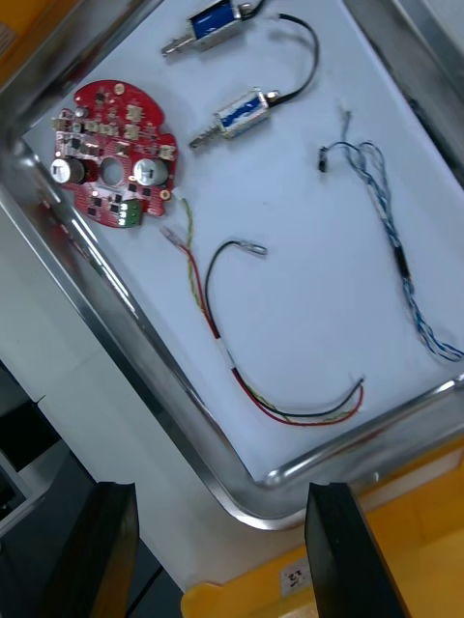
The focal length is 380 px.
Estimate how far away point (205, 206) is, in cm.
25.2
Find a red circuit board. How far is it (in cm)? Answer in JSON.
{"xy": [128, 126], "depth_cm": 23.8}
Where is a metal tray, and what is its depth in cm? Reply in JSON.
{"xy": [77, 263], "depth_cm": 26.2}
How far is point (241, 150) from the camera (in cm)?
24.1
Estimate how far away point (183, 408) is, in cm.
26.4
